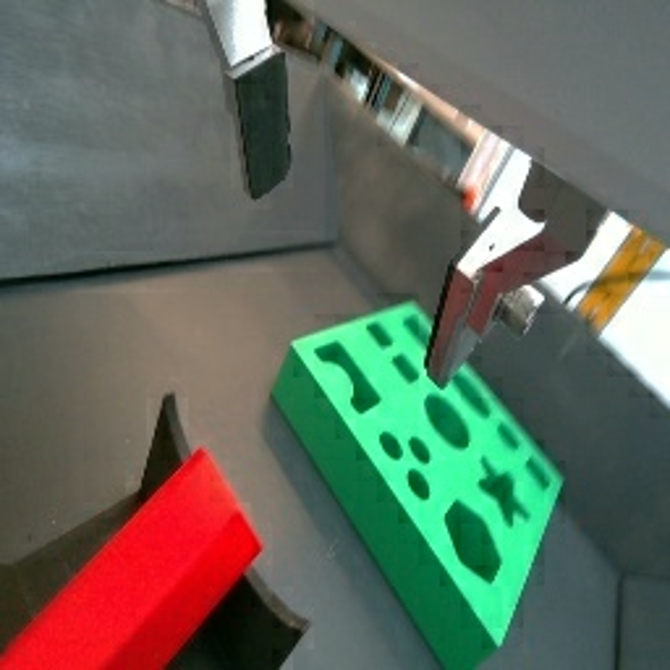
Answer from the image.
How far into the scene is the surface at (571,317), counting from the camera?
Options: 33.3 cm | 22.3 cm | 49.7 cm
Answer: 49.7 cm
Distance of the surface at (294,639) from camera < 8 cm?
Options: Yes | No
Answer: No
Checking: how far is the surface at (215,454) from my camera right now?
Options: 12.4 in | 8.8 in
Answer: 12.4 in
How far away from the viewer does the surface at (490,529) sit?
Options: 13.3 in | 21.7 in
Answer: 13.3 in
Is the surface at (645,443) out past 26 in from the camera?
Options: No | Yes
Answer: No
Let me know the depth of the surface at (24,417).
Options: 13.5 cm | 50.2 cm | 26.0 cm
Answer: 26.0 cm
